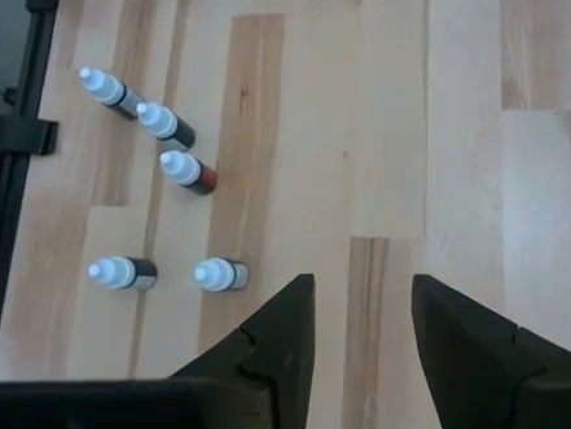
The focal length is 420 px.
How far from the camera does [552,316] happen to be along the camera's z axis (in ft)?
0.705

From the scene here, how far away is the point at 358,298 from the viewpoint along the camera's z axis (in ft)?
0.795

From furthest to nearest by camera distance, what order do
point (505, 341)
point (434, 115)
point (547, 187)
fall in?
1. point (434, 115)
2. point (547, 187)
3. point (505, 341)

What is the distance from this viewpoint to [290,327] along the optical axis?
0.247ft

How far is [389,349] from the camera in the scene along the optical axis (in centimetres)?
23.3

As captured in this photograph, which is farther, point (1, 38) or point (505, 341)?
point (1, 38)

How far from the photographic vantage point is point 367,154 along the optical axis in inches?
10.10

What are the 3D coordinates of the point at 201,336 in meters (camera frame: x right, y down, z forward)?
(-0.051, 0.074, 0.261)

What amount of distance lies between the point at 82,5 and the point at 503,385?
1.232 feet

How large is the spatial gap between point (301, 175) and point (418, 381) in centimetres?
13.9

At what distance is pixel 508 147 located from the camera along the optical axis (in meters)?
0.237

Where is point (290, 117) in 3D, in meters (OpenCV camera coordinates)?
(0.004, -0.063, 0.273)

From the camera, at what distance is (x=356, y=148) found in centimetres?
25.9

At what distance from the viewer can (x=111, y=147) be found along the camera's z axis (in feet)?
0.988

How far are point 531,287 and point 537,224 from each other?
3.5 cm

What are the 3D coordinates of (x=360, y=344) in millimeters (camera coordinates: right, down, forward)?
(43, 74, 237)

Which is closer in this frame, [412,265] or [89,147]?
[412,265]

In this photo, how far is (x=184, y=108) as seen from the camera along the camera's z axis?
29.3 cm

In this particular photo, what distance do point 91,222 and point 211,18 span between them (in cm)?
16.3

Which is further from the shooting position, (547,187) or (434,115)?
(434,115)

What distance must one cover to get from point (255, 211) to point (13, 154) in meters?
0.184

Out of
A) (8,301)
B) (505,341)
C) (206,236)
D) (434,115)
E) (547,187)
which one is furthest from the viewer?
(8,301)

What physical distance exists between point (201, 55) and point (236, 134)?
0.066 meters
